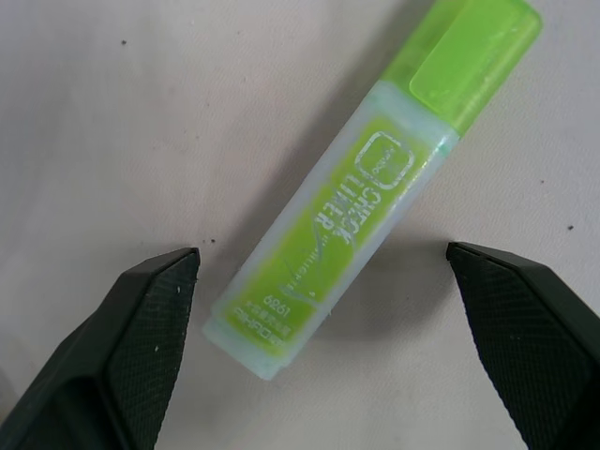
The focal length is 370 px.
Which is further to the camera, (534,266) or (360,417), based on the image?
(360,417)

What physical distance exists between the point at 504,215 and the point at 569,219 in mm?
18

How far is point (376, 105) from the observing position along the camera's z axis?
80 mm

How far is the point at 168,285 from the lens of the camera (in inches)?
3.07

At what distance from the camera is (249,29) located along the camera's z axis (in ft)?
0.318

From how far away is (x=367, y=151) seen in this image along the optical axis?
0.081 metres

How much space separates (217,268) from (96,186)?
1.63 inches

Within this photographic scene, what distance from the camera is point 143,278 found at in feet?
0.235

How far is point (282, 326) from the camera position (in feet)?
0.286

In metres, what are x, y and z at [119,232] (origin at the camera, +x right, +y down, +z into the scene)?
(-0.049, 0.003, 0.103)

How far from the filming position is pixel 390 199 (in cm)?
8.2

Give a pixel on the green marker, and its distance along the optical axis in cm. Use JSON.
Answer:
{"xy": [362, 201], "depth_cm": 8.2}

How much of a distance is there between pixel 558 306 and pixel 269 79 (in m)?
0.082

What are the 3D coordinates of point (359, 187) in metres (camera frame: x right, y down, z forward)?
(0.014, -0.008, 0.081)

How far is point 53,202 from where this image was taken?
0.103 m

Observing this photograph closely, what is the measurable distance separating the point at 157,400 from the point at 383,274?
63 mm
